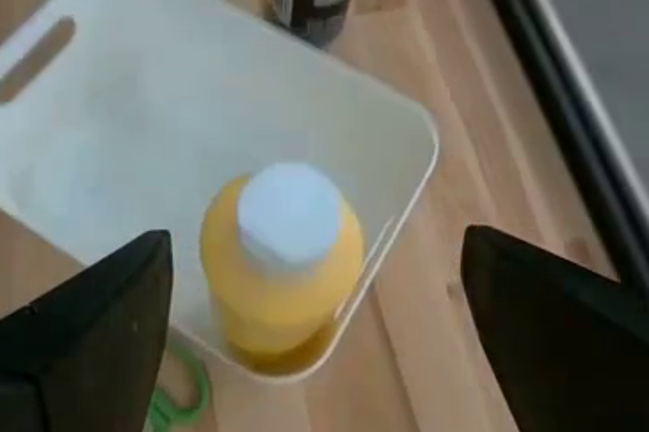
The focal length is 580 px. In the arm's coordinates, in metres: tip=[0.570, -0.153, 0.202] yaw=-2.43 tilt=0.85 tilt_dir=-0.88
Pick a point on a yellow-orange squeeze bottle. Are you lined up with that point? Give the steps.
Yellow-orange squeeze bottle: at (278, 272)
Going straight down, the gripper lands at: (300, 369)
Gap right in the picture ≈ -0.010 m
Gap up in the picture ≈ 0.015 m
Picture right, in the arm's axes = (cos(yaw), sin(yaw)) = (cos(-2.43), sin(-2.43)) = (-0.757, -0.653)
Picture up, in the arm's axes = (-sin(yaw), cos(yaw)) = (0.653, -0.757)
Move = gap right * picture right + gap up * picture up = -0.010 * (-0.757, -0.653) + 0.015 * (0.653, -0.757) = (0.017, -0.005) m
Target = tip + move = (0.570, -0.153) + (0.017, -0.005) = (0.587, -0.158) m
Length of the move = sqrt(0.017^2 + (-0.005)^2) = 0.018 m
Lined up (within 0.02 m)? 0.018 < 0.02, so yes
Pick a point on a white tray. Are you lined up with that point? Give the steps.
White tray: at (137, 112)
Going straight down, the gripper lands at: (300, 369)
Gap right in the picture ≈ -0.090 m
Gap up in the picture ≈ 0.157 m
Picture right, in the arm's axes = (cos(yaw), sin(yaw)) = (cos(-2.43), sin(-2.43)) = (-0.757, -0.653)
Picture up, in the arm's axes = (-sin(yaw), cos(yaw)) = (0.653, -0.757)
Move = gap right * picture right + gap up * picture up = -0.090 * (-0.757, -0.653) + 0.157 * (0.653, -0.757) = (0.171, -0.060) m
Target = tip + move = (0.570, -0.153) + (0.171, -0.060) = (0.741, -0.213) m
Length of the move = sqrt(0.171^2 + (-0.060)^2) = 0.181 m
Lined up (within 0.02 m)? 0.181 >= 0.02, so no
